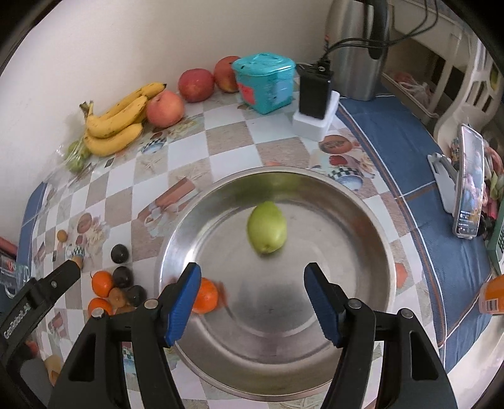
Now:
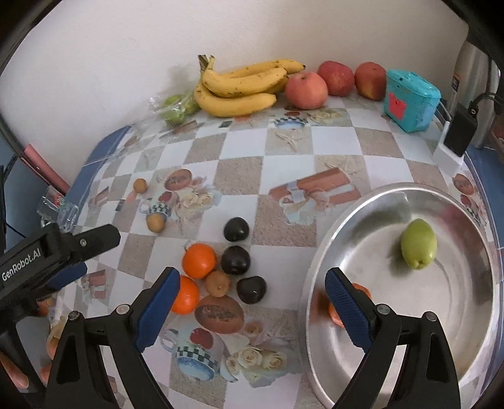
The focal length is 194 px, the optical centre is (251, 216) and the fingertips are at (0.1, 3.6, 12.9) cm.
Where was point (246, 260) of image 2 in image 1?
[127, 275]
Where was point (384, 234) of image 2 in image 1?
[228, 226]
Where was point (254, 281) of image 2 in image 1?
[135, 289]
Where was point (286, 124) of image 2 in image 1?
[150, 148]
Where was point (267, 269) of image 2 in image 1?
[144, 278]
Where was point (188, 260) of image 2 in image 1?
[94, 285]
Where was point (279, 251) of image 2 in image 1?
[149, 261]
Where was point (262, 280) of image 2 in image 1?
[141, 287]
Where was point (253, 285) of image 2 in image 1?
[134, 292]
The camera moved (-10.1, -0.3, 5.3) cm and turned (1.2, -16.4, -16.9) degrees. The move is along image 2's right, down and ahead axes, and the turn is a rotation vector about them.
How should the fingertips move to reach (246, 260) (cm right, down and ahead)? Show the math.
In image 1: (127, 275)
Lens distortion: too large to triangulate
Depth ≈ 17.3 cm
Right of the camera = (x − centre x) × depth / focal length = (246 − 251) × 17.3 / 194 = -0.4 cm
Down from the camera = (y − centre y) × depth / focal length = (260 − 216) × 17.3 / 194 = 3.9 cm
From the fingertips = (right, down, depth) − fingertips = (-0.4, 3.9, 17.3) − (0.1, 3.6, 12.9) = (-0.5, 0.3, 4.4) cm
Would closing now pinch that exact spot? no
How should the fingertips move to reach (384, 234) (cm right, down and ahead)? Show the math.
In image 1: (228, 226)
Lens distortion: too large to triangulate
Depth ≈ 15.8 cm
Right of the camera ≈ 13.2 cm
Down from the camera ≈ 1.8 cm
From the fingertips = (right, down, depth) − fingertips = (13.2, 1.8, 15.8) − (0.1, 3.6, 12.9) = (13.1, -1.8, 2.9) cm
Would closing now pinch that exact spot? no
